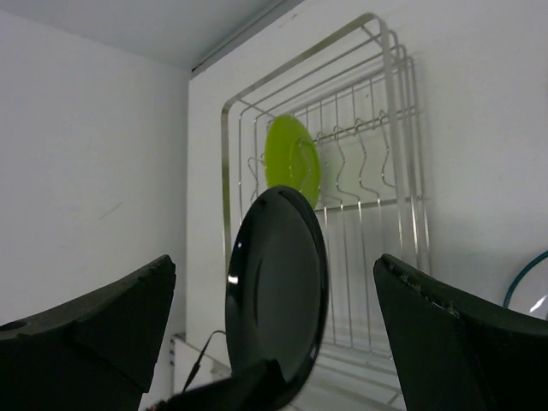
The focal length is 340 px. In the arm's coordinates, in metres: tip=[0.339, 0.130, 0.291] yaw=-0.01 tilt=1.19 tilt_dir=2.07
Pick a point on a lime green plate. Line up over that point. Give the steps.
Lime green plate: pixel (292, 160)
Going straight down, the gripper lands at: (494, 248)
Offset right in the image ≈ -0.175 m
Offset up in the image ≈ 0.106 m
Image right, in the arm's axes = (cos(yaw), sin(yaw)) = (cos(-0.01), sin(-0.01)) = (1.000, -0.010)
Image up, in the arm's axes = (-sin(yaw), cos(yaw)) = (0.010, 1.000)
Move = offset right * image right + offset up * image up = -0.175 * (1.000, -0.010) + 0.106 * (0.010, 1.000) = (-0.174, 0.108) m
New position = tip + move = (0.339, 0.130) + (-0.174, 0.108) = (0.165, 0.238) m
Distance to move = sqrt((-0.174)^2 + 0.108^2) = 0.205 m
Lined up to begin with (within 0.02 m)? 0.205 >= 0.02, so no
